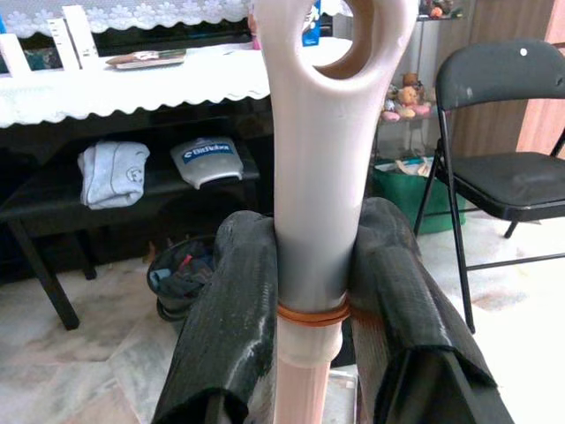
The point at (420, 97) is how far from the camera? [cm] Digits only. 155.9
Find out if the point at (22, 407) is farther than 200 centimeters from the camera Nope
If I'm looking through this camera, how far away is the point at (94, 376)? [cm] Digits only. 98.4
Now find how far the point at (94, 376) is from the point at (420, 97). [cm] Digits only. 156.7
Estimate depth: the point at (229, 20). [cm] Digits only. 115.9
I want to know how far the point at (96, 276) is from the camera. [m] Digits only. 1.356
